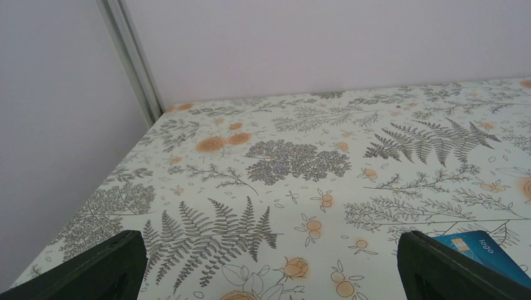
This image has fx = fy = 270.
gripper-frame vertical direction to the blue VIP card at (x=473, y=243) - Down.
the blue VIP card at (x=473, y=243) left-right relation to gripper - Right.
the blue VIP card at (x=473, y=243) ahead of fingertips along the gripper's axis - 88 millimeters.
